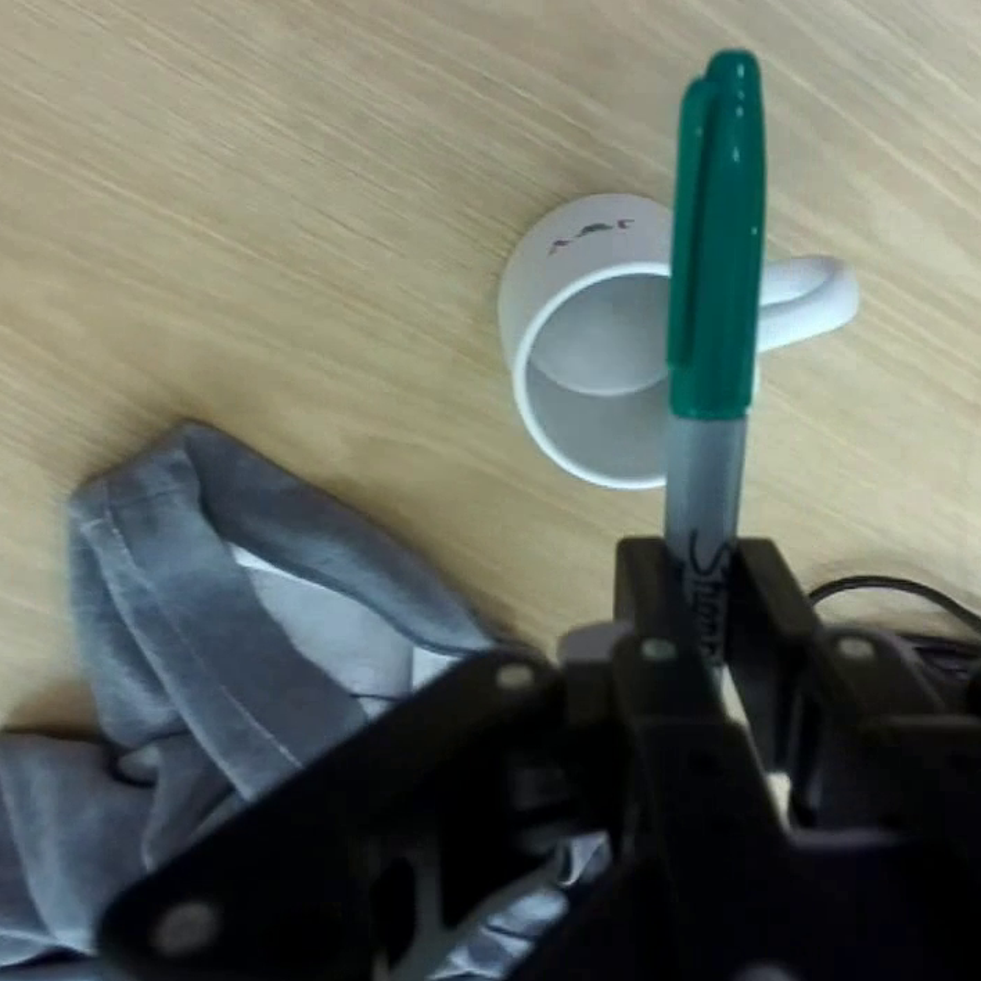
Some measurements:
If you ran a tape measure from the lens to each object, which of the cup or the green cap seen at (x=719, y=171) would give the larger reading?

the cup

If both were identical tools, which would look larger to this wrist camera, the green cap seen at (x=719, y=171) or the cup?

the green cap

